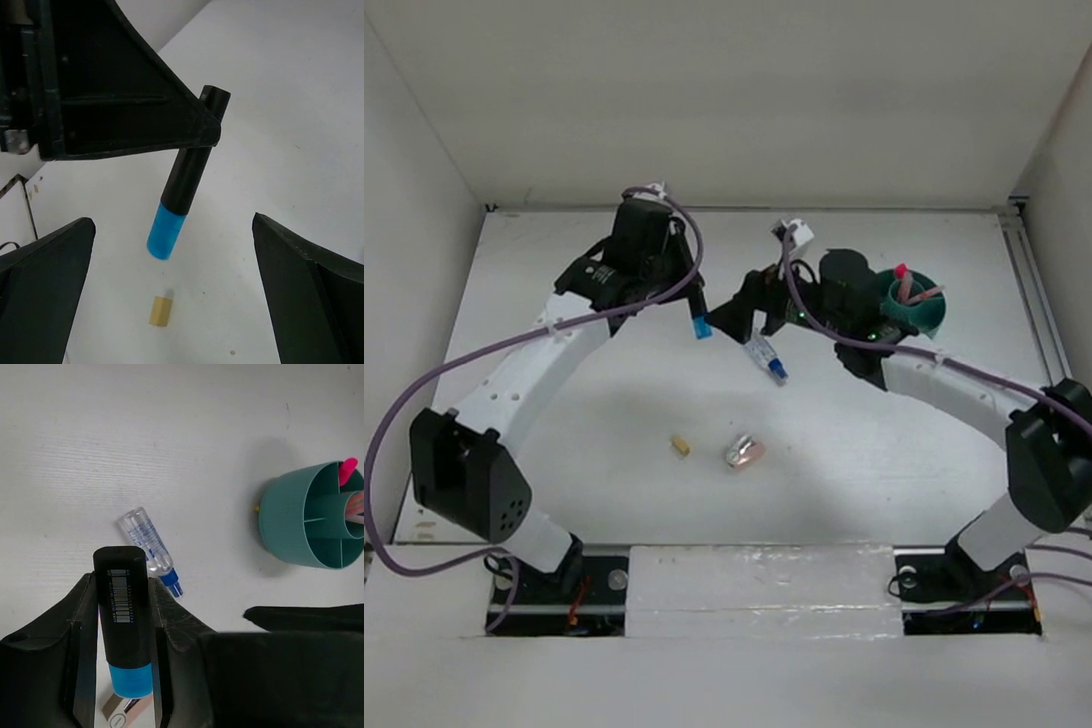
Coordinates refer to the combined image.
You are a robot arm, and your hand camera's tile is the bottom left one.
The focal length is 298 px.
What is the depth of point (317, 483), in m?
0.424
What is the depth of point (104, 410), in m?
0.361
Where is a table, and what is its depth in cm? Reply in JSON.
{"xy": [68, 531], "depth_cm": 35.2}
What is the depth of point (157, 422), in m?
0.390
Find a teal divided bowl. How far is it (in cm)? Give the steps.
Pixel: (316, 515)
Edges: (310, 467), (317, 566)
Size in pixels = √((317 - 310)² + (566 - 467)²) = 99 px
True size ≈ 13.5 cm
Distance from the camera = focal length × true size / size in pixels = 298 × 13.5 / 99 = 40.6 cm
